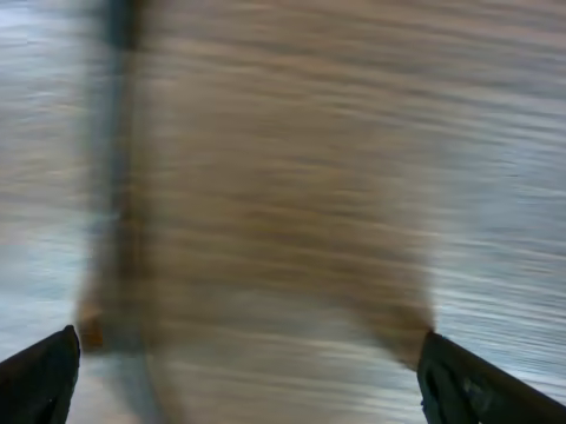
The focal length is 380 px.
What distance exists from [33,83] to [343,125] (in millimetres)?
63

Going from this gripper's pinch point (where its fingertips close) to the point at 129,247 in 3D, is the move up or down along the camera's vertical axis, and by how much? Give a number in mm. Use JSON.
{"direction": "up", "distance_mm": 26}

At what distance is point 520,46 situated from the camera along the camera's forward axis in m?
0.075

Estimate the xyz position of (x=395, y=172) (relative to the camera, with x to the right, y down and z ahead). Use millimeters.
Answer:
(23, -8, 82)

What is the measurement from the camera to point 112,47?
0.071 metres

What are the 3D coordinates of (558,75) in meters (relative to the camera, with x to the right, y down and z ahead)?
(0.052, -0.026, 0.077)

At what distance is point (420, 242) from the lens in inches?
3.48

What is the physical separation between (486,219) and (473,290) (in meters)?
0.018

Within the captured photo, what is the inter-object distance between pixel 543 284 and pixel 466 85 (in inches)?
2.00

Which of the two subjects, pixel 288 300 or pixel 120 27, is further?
pixel 288 300

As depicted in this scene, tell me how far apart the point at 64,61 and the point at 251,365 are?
8.2cm

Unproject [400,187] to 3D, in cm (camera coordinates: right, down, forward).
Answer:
(2.5, -0.5, 8.4)

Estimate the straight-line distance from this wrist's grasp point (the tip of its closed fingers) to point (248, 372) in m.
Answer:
0.009

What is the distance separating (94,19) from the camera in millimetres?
69

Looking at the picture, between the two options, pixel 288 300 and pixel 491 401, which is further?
pixel 288 300

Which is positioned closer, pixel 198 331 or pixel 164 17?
pixel 164 17

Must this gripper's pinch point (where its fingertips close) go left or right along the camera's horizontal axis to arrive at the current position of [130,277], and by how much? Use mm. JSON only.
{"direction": "left", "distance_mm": 28}

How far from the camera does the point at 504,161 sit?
8.3 centimetres

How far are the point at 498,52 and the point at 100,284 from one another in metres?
0.098

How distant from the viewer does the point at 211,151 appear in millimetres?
79

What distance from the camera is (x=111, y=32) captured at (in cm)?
7.0

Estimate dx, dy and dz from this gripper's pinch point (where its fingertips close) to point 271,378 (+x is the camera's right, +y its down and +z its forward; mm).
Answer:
(5, 9, 6)

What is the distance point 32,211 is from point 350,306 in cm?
7.7

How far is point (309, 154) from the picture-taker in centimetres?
8.0

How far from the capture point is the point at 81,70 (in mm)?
72
